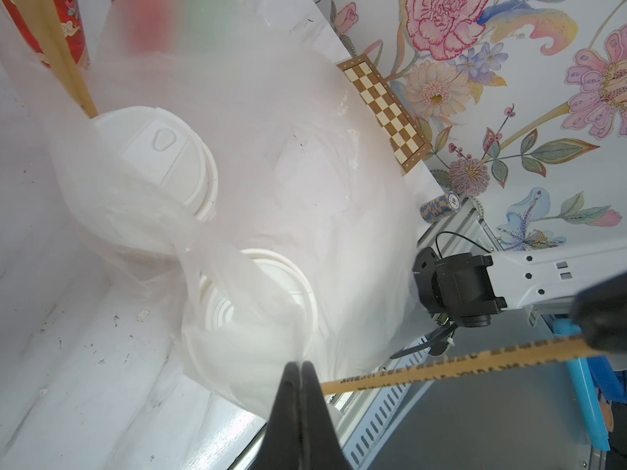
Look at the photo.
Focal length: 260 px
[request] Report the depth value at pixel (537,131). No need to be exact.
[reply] Approx. 51 cm
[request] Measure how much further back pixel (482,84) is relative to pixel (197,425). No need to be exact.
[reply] Approx. 25 cm
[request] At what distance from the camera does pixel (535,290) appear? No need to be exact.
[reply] Approx. 30 cm
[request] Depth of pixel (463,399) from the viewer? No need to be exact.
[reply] Approx. 46 cm
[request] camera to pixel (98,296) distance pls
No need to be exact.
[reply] Approx. 27 cm
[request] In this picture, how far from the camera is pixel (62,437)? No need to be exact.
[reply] Approx. 23 cm
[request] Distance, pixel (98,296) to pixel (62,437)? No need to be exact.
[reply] Approx. 12 cm
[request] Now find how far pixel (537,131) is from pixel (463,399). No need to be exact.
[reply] Approx. 47 cm
